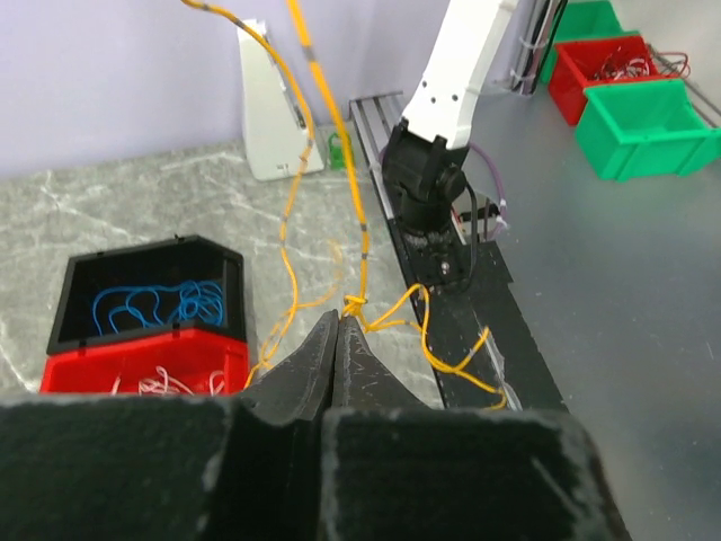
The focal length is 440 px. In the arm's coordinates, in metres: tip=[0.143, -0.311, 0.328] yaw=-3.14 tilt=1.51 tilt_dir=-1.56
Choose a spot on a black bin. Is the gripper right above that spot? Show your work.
Black bin: pixel (91, 320)
Where the gripper would land: (376, 493)
Error right in the image ≈ -0.312 m
Error up in the image ≈ 0.162 m
Image right, in the arm's axes = (cos(yaw), sin(yaw)) = (cos(-3.14), sin(-3.14)) = (-1.000, -0.002)
Image up, in the arm's axes = (-sin(yaw), cos(yaw)) = (0.002, -1.000)
Move = error right × image right + error up × image up = -0.312 × (-1.000, -0.002) + 0.162 × (0.002, -1.000) = (0.312, -0.161) m
Goal = tip + move = (0.143, -0.311) + (0.312, -0.161) = (0.455, -0.472) m
Distance to move = √(0.312² + (-0.161)²) = 0.351 m
Lined up (within 0.02 m)? 0.351 ≥ 0.02, so no
